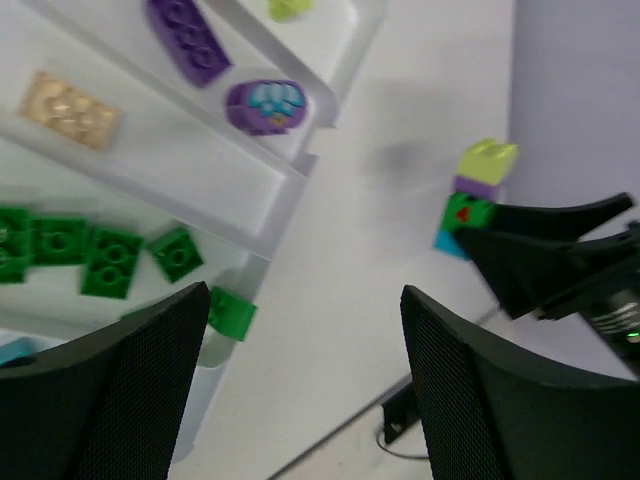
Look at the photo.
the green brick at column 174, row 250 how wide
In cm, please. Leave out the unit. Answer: 3.1
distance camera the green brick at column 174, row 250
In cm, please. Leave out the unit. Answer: 29.8
